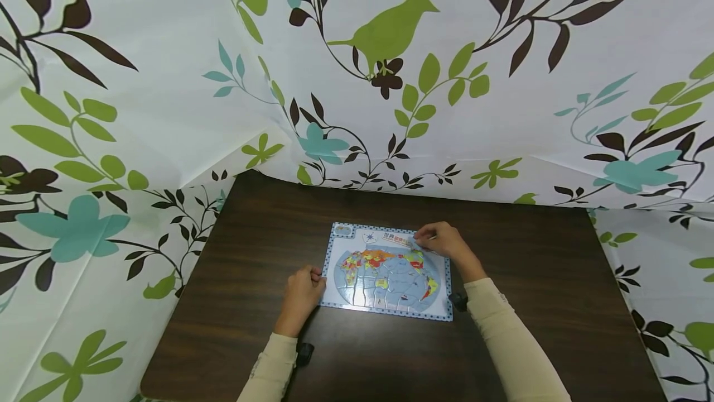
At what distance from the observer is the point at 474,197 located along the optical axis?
0.67 m

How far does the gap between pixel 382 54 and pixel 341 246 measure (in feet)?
1.53

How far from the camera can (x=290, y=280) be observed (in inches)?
20.17

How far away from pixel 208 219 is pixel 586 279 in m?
0.89

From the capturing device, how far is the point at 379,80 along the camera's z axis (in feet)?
1.10

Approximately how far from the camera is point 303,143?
1.554ft

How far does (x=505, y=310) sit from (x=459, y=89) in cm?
37.5

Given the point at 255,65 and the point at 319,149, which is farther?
the point at 319,149

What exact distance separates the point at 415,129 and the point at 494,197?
1.197 feet

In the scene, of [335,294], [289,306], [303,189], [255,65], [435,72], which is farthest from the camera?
[303,189]

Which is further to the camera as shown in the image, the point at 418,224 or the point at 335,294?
the point at 418,224

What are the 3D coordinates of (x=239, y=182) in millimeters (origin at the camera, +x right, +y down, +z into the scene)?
(-353, -58, 744)

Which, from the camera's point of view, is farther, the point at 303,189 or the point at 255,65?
the point at 303,189

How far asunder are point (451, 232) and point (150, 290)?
1.973 feet

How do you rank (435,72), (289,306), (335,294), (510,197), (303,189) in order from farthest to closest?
(303,189) > (510,197) > (335,294) > (289,306) > (435,72)

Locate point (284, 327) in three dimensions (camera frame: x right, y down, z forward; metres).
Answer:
(-0.133, 0.247, 0.449)

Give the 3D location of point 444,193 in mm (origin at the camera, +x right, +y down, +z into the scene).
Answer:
(217, -20, 656)

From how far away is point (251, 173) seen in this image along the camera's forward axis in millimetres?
755

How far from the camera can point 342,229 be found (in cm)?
66.1

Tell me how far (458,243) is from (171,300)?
24.12 inches

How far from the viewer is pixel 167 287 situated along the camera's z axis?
1.730 feet

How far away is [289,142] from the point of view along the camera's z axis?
24.37 inches

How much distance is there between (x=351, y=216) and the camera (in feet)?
2.26
